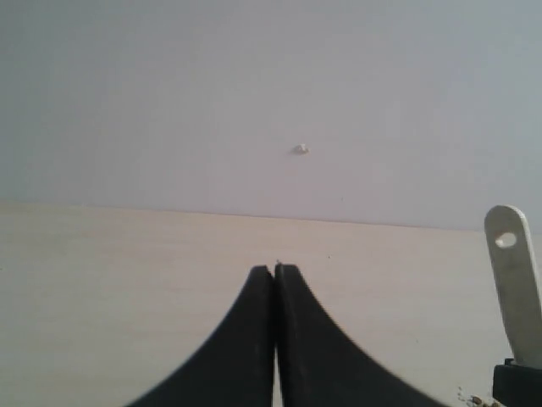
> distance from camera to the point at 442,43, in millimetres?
531 mm
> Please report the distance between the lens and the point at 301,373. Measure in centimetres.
6.6 cm
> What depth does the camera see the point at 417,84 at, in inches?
21.8 in
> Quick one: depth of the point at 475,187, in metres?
0.629 m
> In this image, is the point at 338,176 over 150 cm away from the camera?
No
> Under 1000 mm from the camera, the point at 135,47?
Yes
